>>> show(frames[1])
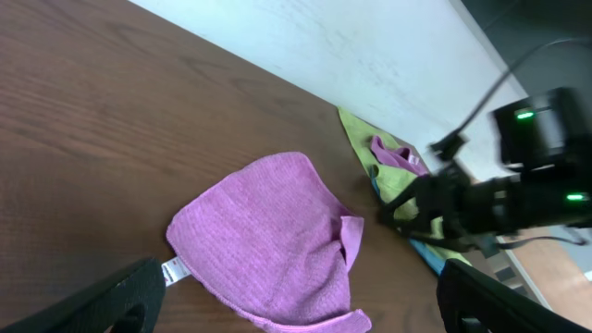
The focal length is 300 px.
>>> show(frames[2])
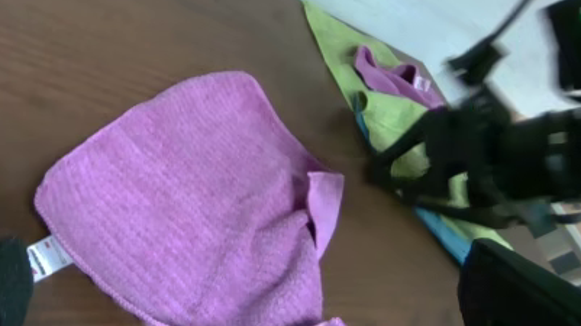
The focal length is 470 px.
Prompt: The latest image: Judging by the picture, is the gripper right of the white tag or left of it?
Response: right

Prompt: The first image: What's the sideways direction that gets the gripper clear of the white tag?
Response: right

